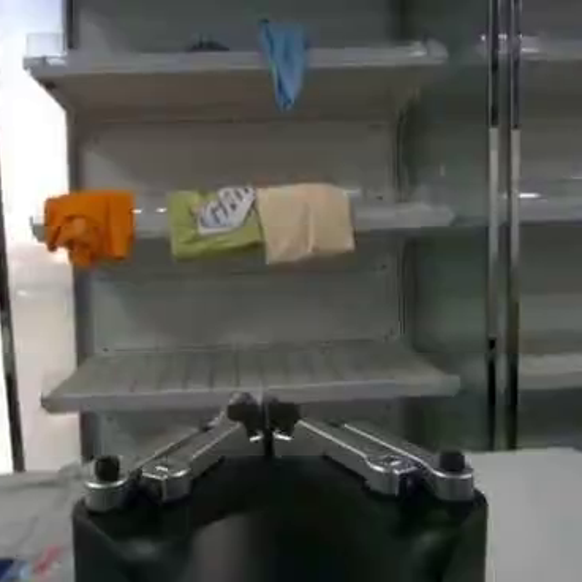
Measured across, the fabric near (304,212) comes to 18 cm.
